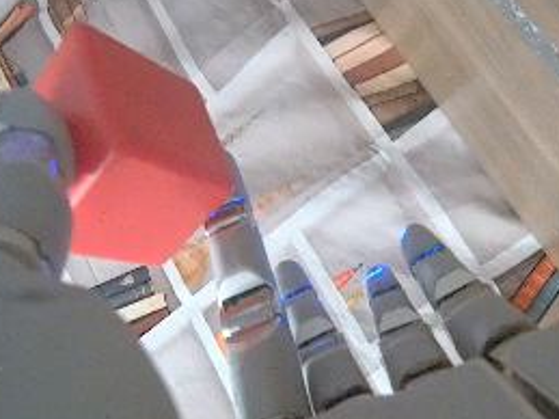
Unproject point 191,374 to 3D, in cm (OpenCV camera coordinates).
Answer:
(-10.8, 19.1, 59.8)

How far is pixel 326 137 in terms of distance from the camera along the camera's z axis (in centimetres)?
62.4

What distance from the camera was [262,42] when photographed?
2.259 feet

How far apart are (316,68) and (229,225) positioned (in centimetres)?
54.4

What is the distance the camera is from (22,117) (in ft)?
0.365

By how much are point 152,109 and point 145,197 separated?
0.070ft

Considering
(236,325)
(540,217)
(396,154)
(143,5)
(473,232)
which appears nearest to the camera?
(236,325)

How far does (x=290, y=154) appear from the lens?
0.638 metres

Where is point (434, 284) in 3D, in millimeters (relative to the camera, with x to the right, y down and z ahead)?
(47, 21, 140)

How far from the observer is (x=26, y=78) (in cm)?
84.3

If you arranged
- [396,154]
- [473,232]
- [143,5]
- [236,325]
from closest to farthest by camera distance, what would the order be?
1. [236,325]
2. [473,232]
3. [396,154]
4. [143,5]

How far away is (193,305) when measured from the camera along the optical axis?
624 mm

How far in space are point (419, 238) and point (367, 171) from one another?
1.406 feet

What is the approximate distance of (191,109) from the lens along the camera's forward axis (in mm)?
146

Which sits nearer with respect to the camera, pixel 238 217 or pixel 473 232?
pixel 238 217

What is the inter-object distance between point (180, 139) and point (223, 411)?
49.7 cm

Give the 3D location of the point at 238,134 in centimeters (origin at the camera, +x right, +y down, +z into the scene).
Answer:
(-5.0, -8.7, 67.9)

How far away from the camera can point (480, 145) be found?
506mm

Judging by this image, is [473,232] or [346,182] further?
[346,182]

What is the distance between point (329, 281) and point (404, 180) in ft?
0.466

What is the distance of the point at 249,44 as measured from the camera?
0.696 meters

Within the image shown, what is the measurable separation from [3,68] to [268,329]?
2.930 feet
